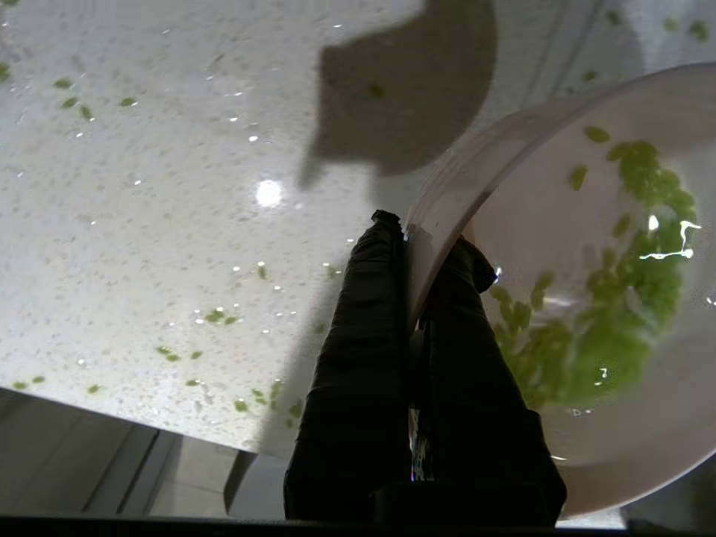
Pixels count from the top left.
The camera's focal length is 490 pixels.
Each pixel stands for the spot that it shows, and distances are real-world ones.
the spot at 226,285 distance from the spot at 16,337:
13.1 centimetres
3D dist the spot at 561,315 to the spot at 437,35:
16.6 centimetres
the spot at 31,258 distance from the spot at 311,48:
19.8 centimetres
range to the spot at 226,285:
30.1 centimetres
